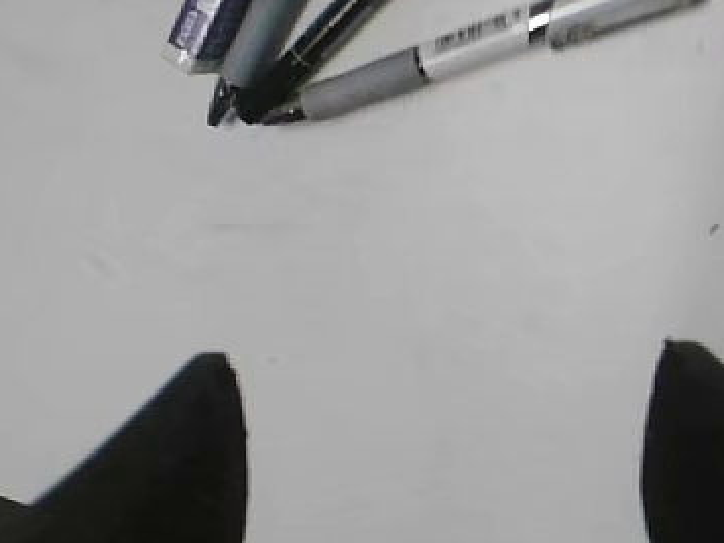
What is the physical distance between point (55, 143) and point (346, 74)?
0.107 m

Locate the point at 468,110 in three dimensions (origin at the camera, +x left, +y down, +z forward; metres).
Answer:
(-0.029, -0.044, 0.272)

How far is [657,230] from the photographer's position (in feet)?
0.846

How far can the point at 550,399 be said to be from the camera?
281mm

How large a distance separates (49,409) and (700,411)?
29.6 centimetres

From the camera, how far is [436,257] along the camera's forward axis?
28.6 centimetres

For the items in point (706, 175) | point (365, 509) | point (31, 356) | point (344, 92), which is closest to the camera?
point (706, 175)

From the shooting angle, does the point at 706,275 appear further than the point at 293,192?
No

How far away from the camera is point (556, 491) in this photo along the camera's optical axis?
0.287m

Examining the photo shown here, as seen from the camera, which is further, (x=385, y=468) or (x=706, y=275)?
(x=385, y=468)

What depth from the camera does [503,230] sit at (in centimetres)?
27.5

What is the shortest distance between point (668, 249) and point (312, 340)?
4.39 inches

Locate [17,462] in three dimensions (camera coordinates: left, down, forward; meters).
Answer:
(0.120, 0.066, 0.369)

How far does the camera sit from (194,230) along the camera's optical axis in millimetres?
316

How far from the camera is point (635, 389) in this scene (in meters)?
0.270

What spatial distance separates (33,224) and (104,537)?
0.905 feet

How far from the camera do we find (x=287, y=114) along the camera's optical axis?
29.1 centimetres

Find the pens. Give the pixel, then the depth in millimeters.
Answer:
[493, 23], 263 millimeters
